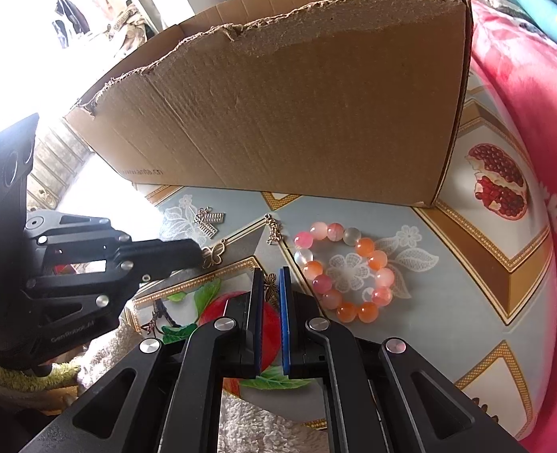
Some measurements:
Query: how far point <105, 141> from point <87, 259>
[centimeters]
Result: Roughly 15.8 centimeters in a straight line.
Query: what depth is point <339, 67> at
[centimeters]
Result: 8.4 centimeters.
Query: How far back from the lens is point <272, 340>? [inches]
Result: Somewhere near 4.0 inches.
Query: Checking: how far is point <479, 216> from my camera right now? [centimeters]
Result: Point <479, 216> sits about 12.9 centimeters away.
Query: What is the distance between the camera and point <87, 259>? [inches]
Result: 4.3 inches or so.
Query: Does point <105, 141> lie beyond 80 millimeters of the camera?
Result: yes
